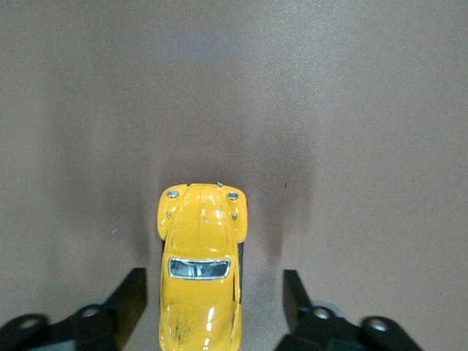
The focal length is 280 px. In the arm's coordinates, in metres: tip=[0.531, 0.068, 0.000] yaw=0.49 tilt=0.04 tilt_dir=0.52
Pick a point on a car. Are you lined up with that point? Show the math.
Car: at (201, 271)
Spot straight below the gripper: (217, 279)
Gap right in the image ≈ -0.007 m
Gap up in the image ≈ 0.019 m
Image right, in the arm's axes = (cos(yaw), sin(yaw)) = (cos(0.49), sin(0.49)) = (0.882, 0.471)
Image up, in the arm's axes = (-sin(yaw), cos(yaw)) = (-0.471, 0.882)
Move = gap right × image right + gap up × image up = -0.007 × (0.882, 0.471) + 0.019 × (-0.471, 0.882) = (-0.015, 0.013) m
Goal = tip + move = (0.531, 0.068) + (-0.015, 0.013) = (0.516, 0.081) m
Distance to move = √((-0.015)² + 0.013²) = 0.01985 m
Lined up (within 0.02 m)? 0.01985 < 0.02, so yes
